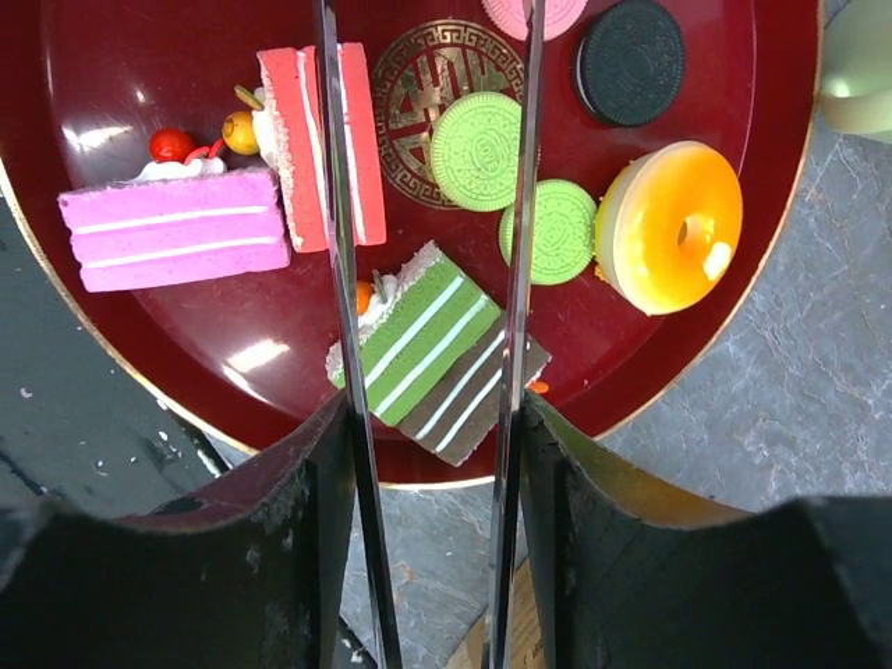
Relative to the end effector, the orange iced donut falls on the right.
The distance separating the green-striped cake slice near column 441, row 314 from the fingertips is sixty-four millimetres.
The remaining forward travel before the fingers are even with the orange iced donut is eighty-nine millimetres.
